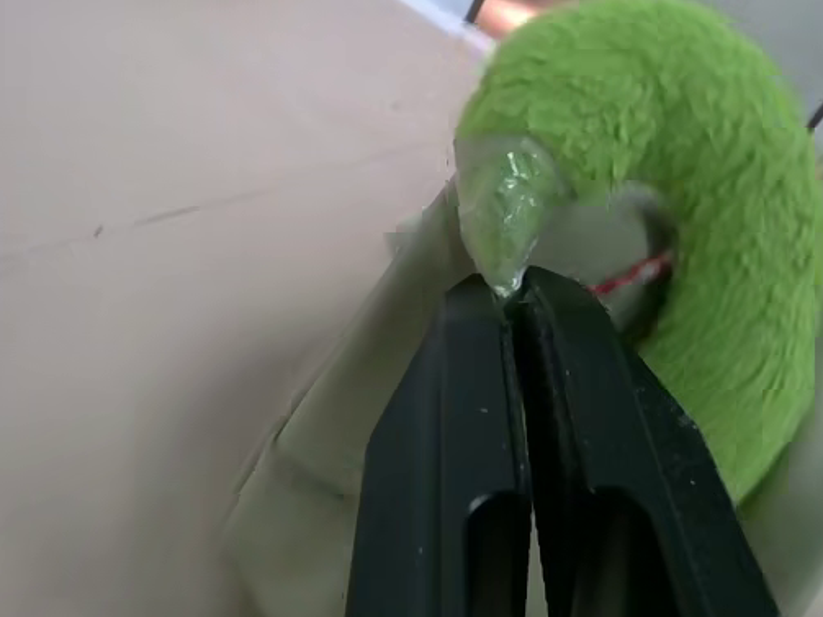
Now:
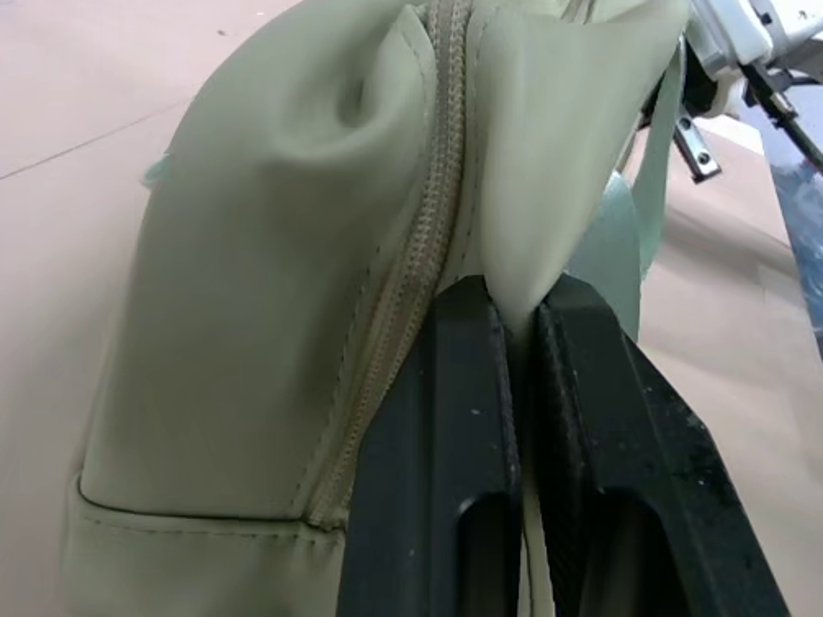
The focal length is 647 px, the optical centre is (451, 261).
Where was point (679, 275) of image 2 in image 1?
hidden
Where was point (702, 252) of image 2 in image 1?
hidden
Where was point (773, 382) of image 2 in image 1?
out of view
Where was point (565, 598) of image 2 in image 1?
on the gripper
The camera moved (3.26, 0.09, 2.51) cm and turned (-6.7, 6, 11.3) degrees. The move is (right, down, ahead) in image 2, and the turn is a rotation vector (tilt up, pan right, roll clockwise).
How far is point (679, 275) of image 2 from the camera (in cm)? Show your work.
Match in image 1: hidden, so can't triangulate
Depth by eye ≈ 38.5 cm
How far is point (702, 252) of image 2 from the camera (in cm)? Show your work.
Match in image 1: hidden, so can't triangulate
Depth by eye ≈ 42.1 cm
